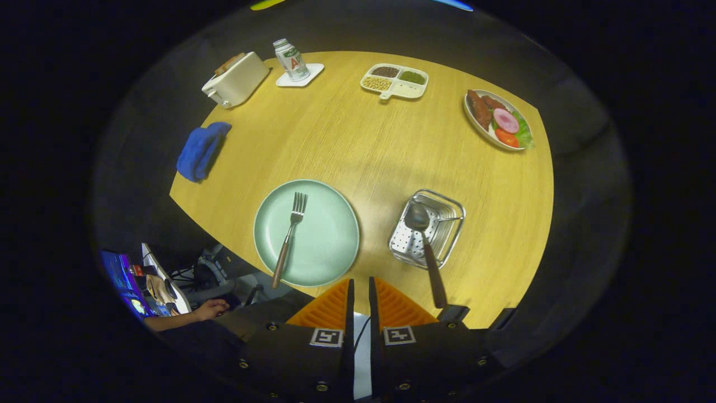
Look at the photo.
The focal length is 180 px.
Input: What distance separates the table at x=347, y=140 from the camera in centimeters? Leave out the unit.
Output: 34.5
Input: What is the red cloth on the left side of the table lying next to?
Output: The cloth on the left side of the table is blue, not red, and it lies near the toaster.
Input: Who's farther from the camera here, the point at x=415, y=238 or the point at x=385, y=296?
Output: point at x=415, y=238
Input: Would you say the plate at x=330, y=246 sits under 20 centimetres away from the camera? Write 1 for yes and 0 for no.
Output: 0
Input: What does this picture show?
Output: A fisheye view from above a gripper shows a light wooden table set with a plate and fork, a wire basket with a dark utensil, a toaster, a blue cloth, a bottle and dishes of food.
